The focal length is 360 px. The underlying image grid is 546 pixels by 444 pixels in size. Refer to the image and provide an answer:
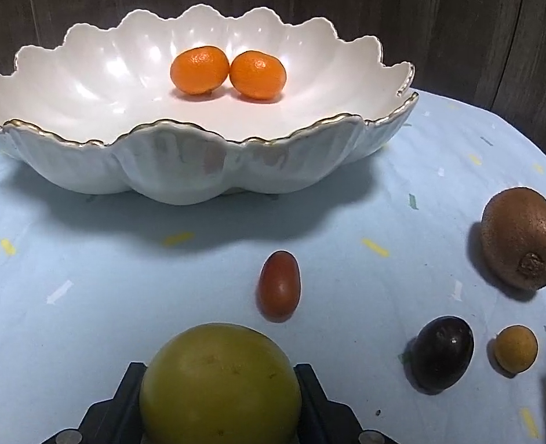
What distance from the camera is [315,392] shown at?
0.093m

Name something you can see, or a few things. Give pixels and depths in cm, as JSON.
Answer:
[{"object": "bowl", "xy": [166, 171], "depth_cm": 12.5}, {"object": "yellow fruit", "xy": [219, 404], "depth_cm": 7.4}]

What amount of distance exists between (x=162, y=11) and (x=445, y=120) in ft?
1.272

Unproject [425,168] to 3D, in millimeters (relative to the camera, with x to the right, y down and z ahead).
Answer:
(113, -42, 246)

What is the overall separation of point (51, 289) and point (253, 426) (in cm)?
11.2

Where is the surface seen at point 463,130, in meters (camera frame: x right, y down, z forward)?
(0.193, -0.098, 0.316)

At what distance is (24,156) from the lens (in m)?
0.123

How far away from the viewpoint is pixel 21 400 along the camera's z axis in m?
0.094

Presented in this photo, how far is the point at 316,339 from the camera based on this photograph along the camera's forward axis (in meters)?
0.135

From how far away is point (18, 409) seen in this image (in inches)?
3.61

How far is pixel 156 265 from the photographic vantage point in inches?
5.97

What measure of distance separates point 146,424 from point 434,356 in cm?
10.2

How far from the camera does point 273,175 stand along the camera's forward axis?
5.72 inches

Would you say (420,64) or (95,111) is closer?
(95,111)

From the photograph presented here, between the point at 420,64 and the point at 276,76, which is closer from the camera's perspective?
the point at 276,76

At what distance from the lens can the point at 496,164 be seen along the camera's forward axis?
277 mm

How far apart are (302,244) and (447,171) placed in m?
0.150
